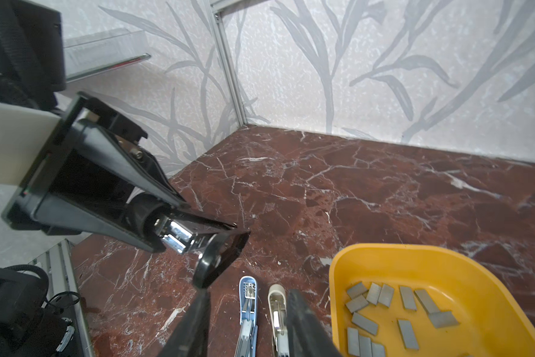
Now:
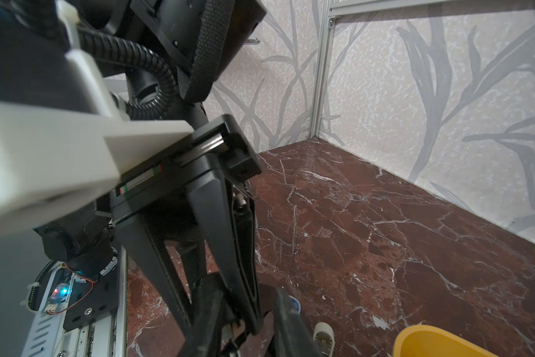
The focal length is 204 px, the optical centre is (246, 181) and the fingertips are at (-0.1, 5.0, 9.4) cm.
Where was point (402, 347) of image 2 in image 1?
[335, 270]
